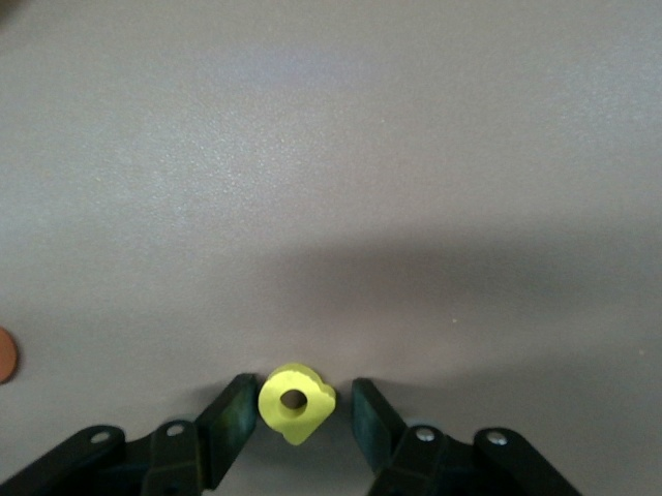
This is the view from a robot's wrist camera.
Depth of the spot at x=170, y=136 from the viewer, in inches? I'd say 5.8 inches.
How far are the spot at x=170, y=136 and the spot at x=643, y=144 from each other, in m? It comes to 0.169 metres.
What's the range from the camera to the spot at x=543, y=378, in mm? Roughly 147 millimetres from the viewpoint.
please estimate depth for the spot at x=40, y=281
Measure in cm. Maybe 15.3 centimetres.
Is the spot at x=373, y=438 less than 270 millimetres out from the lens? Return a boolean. True
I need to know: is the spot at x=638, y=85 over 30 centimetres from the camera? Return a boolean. False
